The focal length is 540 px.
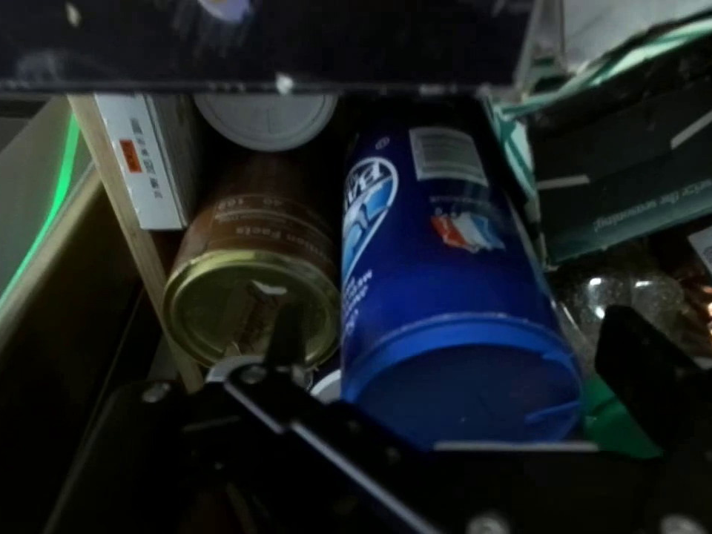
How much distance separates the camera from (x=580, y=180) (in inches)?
8.51

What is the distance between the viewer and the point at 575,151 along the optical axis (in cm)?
22.0

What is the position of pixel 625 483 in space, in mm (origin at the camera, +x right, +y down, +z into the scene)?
(43, 35, 88)

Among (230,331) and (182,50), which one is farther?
(230,331)

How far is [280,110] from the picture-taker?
0.817ft

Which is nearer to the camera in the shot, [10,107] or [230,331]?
[230,331]

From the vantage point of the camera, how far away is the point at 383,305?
0.527 ft

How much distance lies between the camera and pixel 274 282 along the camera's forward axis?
0.22 m

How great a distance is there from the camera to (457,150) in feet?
0.69

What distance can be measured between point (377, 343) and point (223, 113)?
14.8 centimetres

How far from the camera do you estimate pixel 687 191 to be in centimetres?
20.4

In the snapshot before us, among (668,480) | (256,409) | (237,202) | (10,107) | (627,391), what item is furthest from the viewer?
(10,107)

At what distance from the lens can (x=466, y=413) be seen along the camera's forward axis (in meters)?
0.16

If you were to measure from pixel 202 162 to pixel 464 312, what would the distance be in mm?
162

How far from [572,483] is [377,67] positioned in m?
0.09

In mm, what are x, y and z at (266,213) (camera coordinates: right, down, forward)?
(-37, -22, 226)

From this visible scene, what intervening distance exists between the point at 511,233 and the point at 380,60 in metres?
0.09

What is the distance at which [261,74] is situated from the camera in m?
0.12

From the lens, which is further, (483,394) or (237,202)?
(237,202)

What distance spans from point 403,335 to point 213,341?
12.2cm

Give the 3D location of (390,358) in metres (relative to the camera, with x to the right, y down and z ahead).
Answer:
(0.009, 0.025, 0.148)

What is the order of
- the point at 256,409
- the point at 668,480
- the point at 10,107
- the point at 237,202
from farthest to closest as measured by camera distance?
the point at 10,107 → the point at 237,202 → the point at 256,409 → the point at 668,480

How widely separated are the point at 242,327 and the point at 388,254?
95mm
